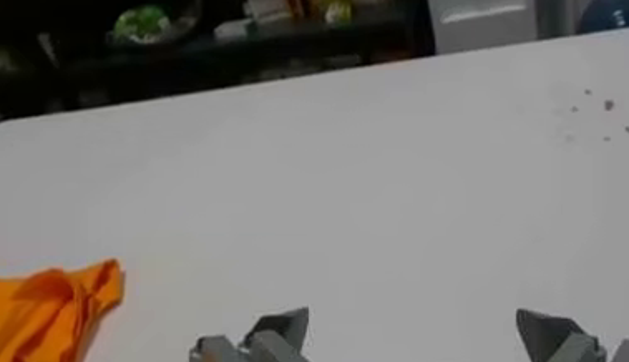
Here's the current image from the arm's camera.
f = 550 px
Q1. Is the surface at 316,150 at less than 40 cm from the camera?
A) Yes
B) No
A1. B) No

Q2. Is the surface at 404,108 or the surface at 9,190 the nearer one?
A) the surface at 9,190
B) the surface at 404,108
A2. B) the surface at 404,108

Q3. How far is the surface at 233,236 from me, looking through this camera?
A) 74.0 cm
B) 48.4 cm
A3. B) 48.4 cm

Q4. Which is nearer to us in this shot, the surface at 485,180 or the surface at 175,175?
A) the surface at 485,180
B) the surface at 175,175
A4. A) the surface at 485,180

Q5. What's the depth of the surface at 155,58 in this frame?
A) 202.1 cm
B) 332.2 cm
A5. A) 202.1 cm

